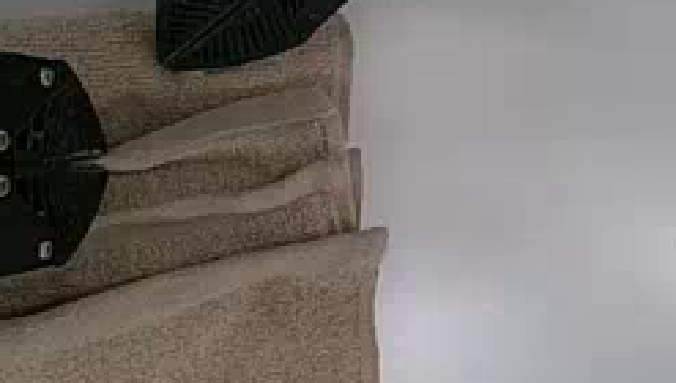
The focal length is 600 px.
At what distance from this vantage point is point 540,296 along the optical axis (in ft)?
1.208

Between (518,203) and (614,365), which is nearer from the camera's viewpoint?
(518,203)

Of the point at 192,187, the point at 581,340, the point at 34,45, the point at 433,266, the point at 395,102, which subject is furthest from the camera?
the point at 581,340

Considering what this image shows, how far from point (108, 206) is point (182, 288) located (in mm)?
41

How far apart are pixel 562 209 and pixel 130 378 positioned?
0.822 feet

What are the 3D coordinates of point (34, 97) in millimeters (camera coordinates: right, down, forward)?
(-86, -27, 162)

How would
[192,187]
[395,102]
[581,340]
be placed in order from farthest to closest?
1. [581,340]
2. [395,102]
3. [192,187]

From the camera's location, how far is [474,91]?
0.967ft

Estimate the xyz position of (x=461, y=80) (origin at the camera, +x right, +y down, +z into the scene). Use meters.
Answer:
(0.059, -0.054, 0.289)

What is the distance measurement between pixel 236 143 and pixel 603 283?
27.8 cm

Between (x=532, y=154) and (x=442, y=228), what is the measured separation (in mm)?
65

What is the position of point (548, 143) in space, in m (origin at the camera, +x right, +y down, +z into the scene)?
(0.114, -0.027, 0.328)

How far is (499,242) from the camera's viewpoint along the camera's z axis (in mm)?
337

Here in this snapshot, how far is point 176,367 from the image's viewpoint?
235 millimetres

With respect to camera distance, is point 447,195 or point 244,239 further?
point 447,195

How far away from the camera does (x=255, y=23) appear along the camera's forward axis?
0.199 metres

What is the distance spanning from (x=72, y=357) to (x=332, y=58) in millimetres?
150

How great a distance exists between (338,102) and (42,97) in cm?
11.7

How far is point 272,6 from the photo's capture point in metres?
0.196

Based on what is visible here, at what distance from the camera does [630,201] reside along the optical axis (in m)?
0.377

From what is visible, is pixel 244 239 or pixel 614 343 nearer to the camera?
pixel 244 239

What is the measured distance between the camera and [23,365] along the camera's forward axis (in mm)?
203

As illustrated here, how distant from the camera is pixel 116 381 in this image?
0.224 meters
